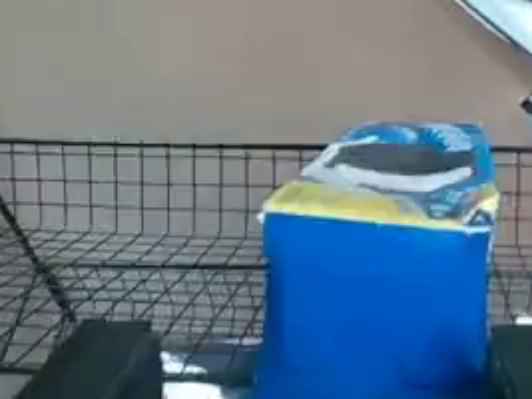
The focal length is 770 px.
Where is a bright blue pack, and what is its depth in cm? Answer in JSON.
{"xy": [377, 240], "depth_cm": 18.3}
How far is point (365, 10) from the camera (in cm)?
70.3
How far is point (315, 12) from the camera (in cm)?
70.3
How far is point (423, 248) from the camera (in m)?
0.182
